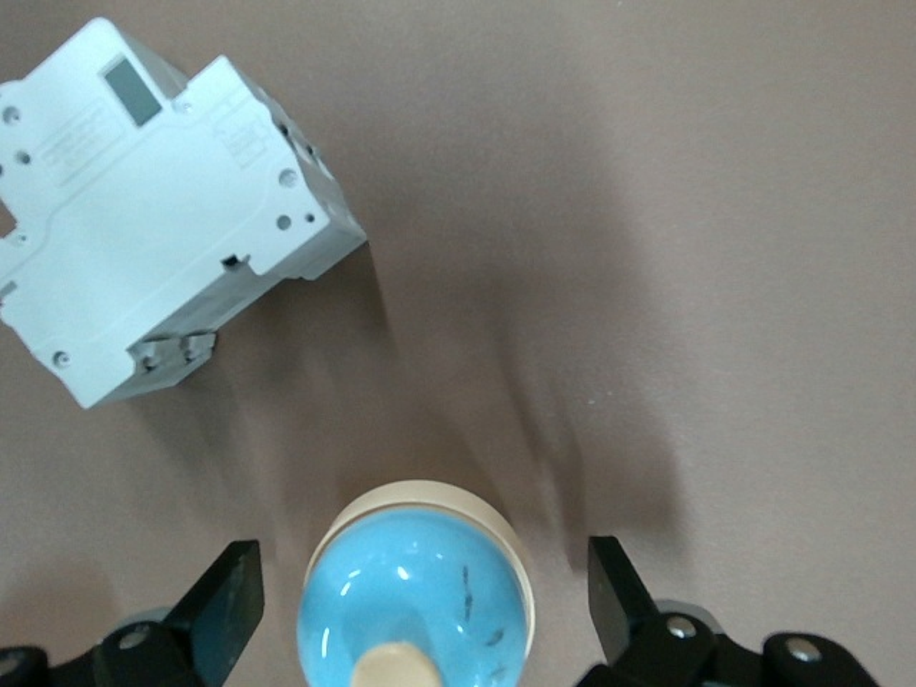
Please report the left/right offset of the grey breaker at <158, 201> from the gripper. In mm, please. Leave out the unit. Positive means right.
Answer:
-56
